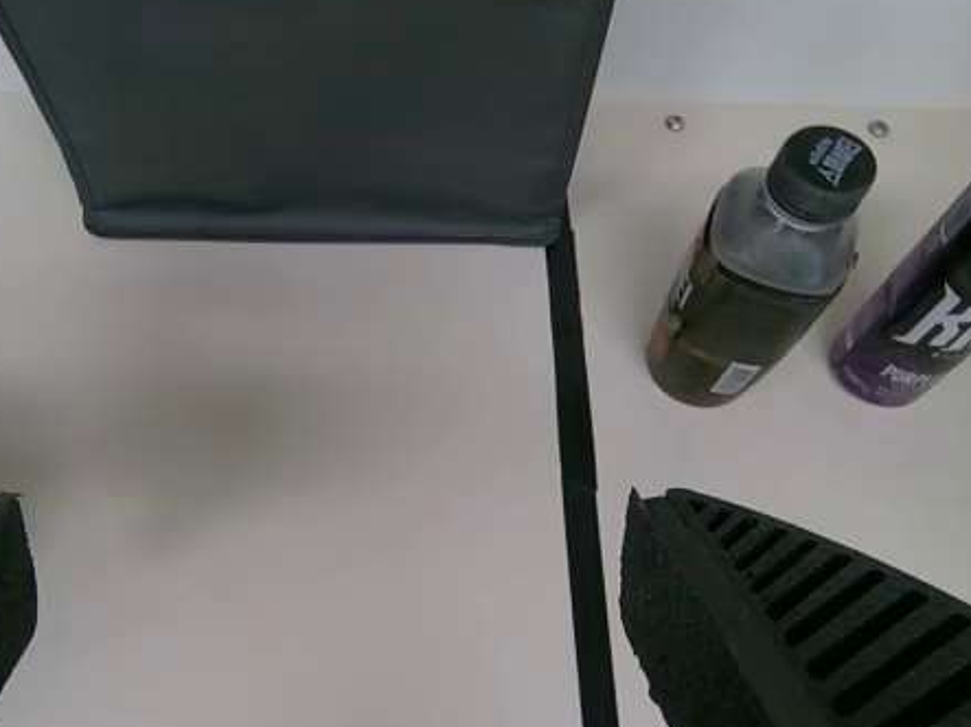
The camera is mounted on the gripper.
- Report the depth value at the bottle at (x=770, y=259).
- Around 38.2 cm.
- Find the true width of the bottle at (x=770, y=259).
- Just about 6.5 cm.
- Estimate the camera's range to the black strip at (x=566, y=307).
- 52.3 cm or so.
